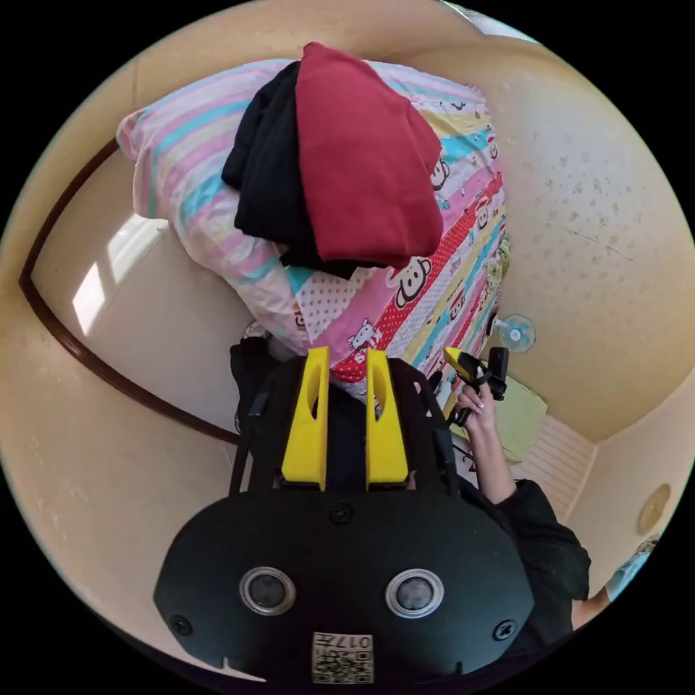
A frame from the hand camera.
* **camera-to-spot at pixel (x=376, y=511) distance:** 1.8 inches
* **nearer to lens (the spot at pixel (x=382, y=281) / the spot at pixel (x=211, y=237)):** the spot at pixel (x=211, y=237)
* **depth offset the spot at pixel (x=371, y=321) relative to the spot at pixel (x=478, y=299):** -24.6 inches
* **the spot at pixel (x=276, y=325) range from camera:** 16.6 inches
